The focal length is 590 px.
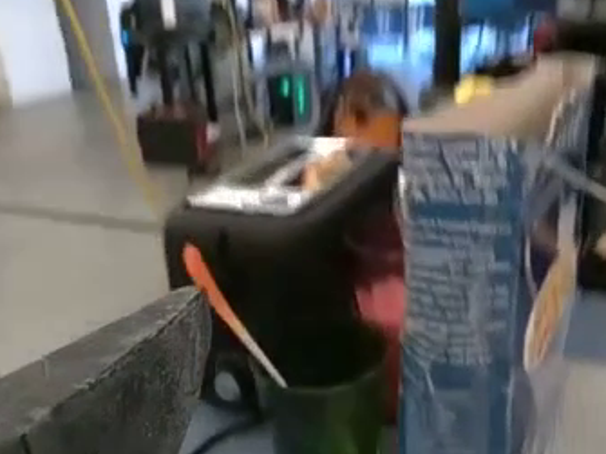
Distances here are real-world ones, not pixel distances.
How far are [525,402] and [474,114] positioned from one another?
0.528 feet

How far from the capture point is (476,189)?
0.247 metres

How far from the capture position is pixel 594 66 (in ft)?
1.400

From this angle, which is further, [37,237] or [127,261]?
[37,237]

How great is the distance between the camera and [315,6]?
458.5cm

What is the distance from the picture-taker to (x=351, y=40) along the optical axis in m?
4.648

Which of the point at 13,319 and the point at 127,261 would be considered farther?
the point at 127,261

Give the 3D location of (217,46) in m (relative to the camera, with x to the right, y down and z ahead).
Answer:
(-0.592, -1.290, 4.230)

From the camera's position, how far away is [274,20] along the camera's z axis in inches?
176.97

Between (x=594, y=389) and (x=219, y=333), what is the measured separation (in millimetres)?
308

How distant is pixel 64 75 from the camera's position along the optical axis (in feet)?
19.396

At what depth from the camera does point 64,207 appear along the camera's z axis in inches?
143.45

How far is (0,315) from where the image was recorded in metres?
2.462

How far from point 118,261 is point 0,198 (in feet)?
4.936

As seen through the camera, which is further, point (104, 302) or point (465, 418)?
point (104, 302)

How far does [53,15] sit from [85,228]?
11.165 ft

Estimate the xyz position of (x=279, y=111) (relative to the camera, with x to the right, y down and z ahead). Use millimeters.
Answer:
(-172, -918, 4673)

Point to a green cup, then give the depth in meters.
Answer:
[322, 427], 0.346 meters
